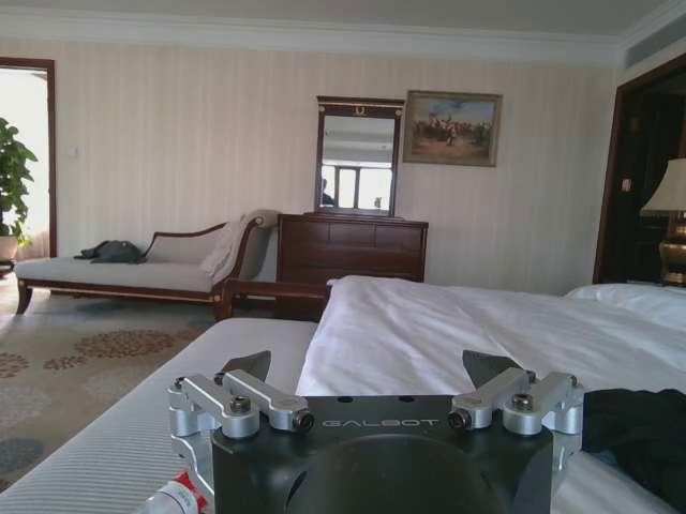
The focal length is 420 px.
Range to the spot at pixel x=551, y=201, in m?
about 3.71 m
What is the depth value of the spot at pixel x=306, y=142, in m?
about 3.70 m
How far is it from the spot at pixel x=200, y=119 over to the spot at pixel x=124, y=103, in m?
about 0.69 m
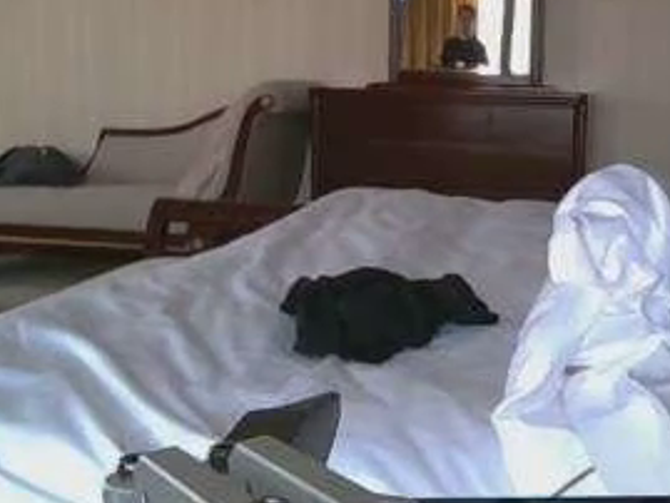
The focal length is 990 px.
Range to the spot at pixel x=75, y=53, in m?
about 5.01 m
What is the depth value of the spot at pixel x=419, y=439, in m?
about 0.93 m
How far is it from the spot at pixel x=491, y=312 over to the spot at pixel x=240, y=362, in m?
about 0.38 m
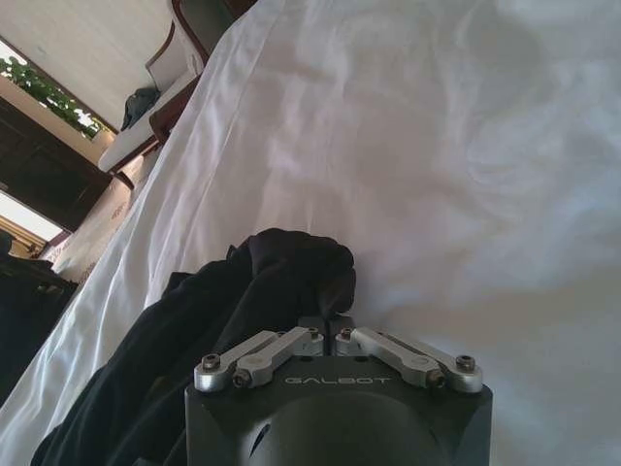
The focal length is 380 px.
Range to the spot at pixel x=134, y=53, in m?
about 3.46 m
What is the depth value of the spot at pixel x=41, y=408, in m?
about 0.45 m
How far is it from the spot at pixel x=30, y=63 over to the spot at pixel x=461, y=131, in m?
about 4.66 m
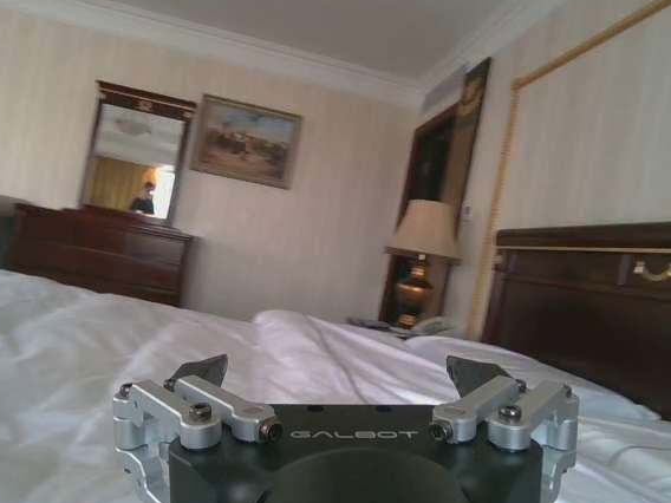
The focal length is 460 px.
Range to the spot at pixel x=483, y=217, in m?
about 2.52 m
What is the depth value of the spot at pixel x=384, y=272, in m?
about 3.98 m
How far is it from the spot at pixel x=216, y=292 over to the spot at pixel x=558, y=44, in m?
about 2.82 m
